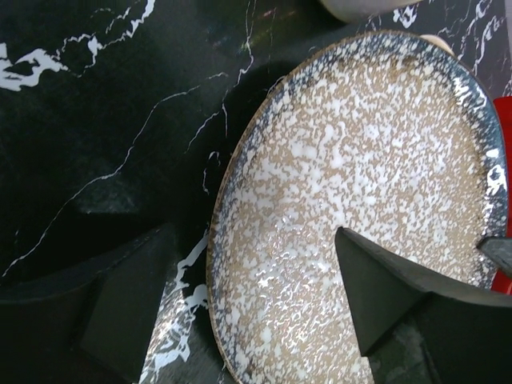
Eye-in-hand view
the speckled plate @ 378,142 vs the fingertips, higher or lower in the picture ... higher
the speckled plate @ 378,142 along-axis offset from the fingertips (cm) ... 8
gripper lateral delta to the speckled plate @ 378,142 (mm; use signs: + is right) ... +82
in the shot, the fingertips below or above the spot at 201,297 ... above
